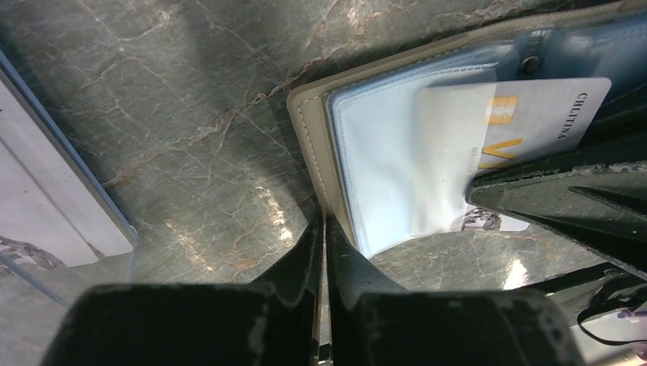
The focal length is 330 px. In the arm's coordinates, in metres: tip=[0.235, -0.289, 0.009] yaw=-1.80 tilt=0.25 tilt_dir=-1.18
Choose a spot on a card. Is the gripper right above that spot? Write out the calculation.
Card: pixel (549, 114)
Going straight down, the gripper lands at: (323, 221)
Gap right in the picture: about 0.074 m
Gap up in the picture: about 0.058 m
Picture right, in the arm's axes = (cos(yaw), sin(yaw)) = (cos(-1.80), sin(-1.80)) = (-0.227, -0.974)
Picture up, in the arm's axes = (-sin(yaw), cos(yaw)) = (0.974, -0.227)
Move = gap right * picture right + gap up * picture up = 0.074 * (-0.227, -0.974) + 0.058 * (0.974, -0.227) = (0.040, -0.085) m
Target = tip + move = (0.235, -0.289) + (0.040, -0.085) = (0.275, -0.374) m
Length of the move = sqrt(0.040^2 + (-0.085)^2) = 0.094 m
Lined up (within 0.02 m)? 0.094 >= 0.02, so no
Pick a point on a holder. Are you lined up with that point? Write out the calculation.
Holder: pixel (305, 137)
Going straight down, the gripper lands at: (323, 221)
Gap right in the picture: about -0.007 m
Gap up in the picture: about 0.052 m
Picture right, in the arm's axes = (cos(yaw), sin(yaw)) = (cos(-1.80), sin(-1.80)) = (-0.227, -0.974)
Picture up, in the arm's axes = (-sin(yaw), cos(yaw)) = (0.974, -0.227)
Move = gap right * picture right + gap up * picture up = -0.007 * (-0.227, -0.974) + 0.052 * (0.974, -0.227) = (0.052, -0.005) m
Target = tip + move = (0.235, -0.289) + (0.052, -0.005) = (0.287, -0.294) m
Length of the move = sqrt(0.052^2 + (-0.005)^2) = 0.052 m
Lined up (within 0.02 m)? 0.052 >= 0.02, so no
